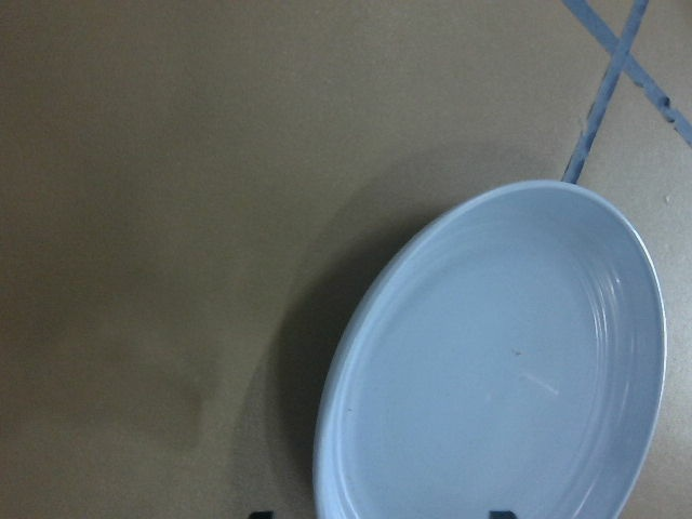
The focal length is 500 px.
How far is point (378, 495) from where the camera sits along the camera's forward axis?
20.7 centimetres

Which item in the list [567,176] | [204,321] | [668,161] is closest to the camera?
[204,321]

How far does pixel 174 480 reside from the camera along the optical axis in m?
0.17

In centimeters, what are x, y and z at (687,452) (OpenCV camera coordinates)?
(22.8, 12.8, 33.5)

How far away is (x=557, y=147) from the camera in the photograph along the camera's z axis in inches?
9.31

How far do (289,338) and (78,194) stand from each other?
8.3 centimetres

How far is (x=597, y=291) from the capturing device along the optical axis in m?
0.25

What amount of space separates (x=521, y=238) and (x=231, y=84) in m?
0.14

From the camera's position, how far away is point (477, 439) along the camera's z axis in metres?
0.23

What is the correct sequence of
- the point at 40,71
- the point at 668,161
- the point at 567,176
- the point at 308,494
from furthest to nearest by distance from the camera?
the point at 668,161, the point at 567,176, the point at 308,494, the point at 40,71

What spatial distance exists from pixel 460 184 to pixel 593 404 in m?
0.15

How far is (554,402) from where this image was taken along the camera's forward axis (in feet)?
0.84

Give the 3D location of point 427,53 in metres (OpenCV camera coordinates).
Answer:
(0.031, -0.081, 0.195)

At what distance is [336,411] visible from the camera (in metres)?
0.18

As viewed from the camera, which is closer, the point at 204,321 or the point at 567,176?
the point at 204,321

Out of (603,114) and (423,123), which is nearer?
(423,123)

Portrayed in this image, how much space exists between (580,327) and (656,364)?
4.6 centimetres

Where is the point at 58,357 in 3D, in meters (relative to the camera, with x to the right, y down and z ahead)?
(-0.085, 0.028, 0.148)

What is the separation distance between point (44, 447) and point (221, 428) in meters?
0.05

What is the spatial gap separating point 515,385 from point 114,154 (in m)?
0.20

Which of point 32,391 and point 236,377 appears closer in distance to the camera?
point 32,391

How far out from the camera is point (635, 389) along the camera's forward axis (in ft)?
0.87

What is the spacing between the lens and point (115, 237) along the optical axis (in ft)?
0.49
